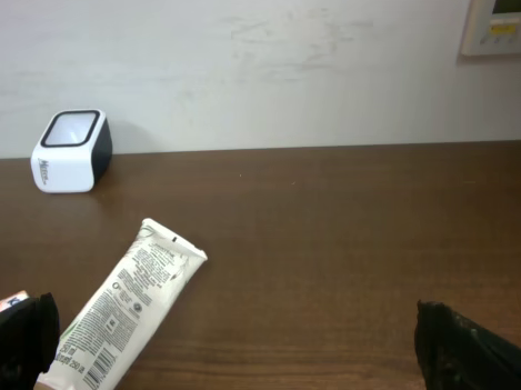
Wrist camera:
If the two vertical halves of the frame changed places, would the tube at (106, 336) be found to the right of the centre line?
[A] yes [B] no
A

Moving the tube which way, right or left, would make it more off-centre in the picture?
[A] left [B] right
A

